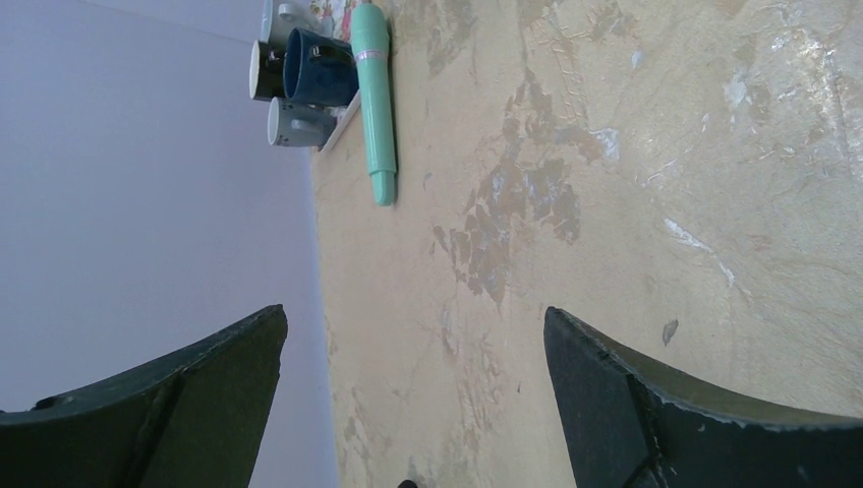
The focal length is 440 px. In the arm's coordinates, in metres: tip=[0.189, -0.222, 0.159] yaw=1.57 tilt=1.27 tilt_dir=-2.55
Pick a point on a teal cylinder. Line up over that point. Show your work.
Teal cylinder: pixel (369, 35)
Going straight down, the gripper lands at: (673, 307)
Offset right in the image ≈ -0.312 m
Offset up in the image ≈ 0.286 m
Image right, in the arm's axes = (cos(yaw), sin(yaw)) = (cos(1.57), sin(1.57)) = (0.001, 1.000)
Image up, in the arm's axes = (-sin(yaw), cos(yaw)) = (-1.000, 0.001)
Move = offset right × image right + offset up × image up = -0.312 × (0.001, 1.000) + 0.286 × (-1.000, 0.001) = (-0.286, -0.312) m
Goal = tip + move = (0.189, -0.222) + (-0.286, -0.312) = (-0.097, -0.534) m
Distance to move = √((-0.286)² + (-0.312)²) = 0.423 m
Lined up before the move (within 0.02 m)? 0.423 ≥ 0.02, so no
